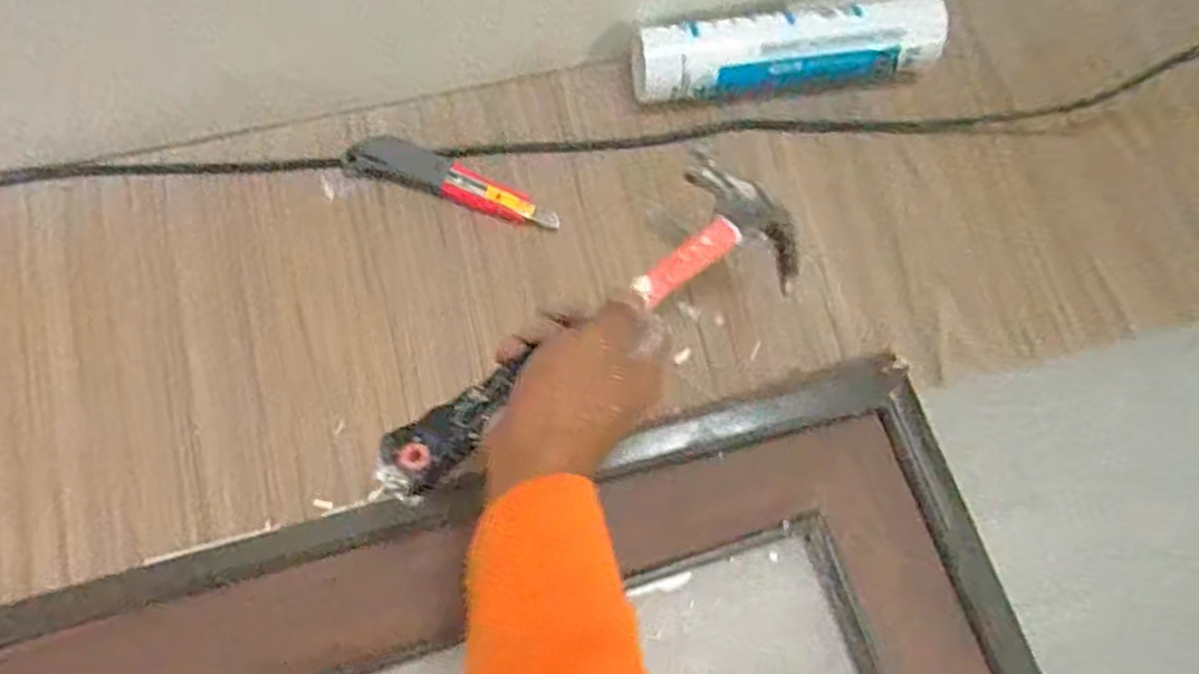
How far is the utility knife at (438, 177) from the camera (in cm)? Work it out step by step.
Opposite edges: (345, 152), (557, 217)
Actual size across the line of sight ≈ 15.6 cm
Size in pixels = √((557 − 345)² + (217 − 152)²) = 222 px
Focal length ≈ 750 px
Depth = focal length × actual size ÷ size in pixels = 750 × 15.6 ÷ 222 = 52.7 cm
